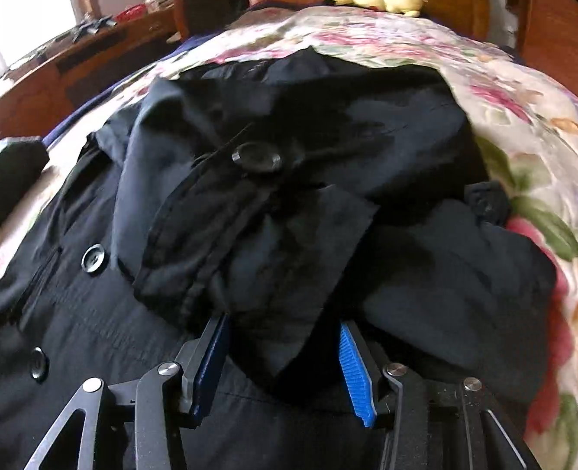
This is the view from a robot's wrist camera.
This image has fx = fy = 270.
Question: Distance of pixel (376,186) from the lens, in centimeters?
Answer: 13.7

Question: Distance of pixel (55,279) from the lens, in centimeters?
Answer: 15.2

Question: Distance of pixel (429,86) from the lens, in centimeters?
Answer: 20.2

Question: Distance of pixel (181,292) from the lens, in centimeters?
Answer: 10.4

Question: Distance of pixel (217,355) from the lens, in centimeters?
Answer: 8.5

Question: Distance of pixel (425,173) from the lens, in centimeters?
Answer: 13.8

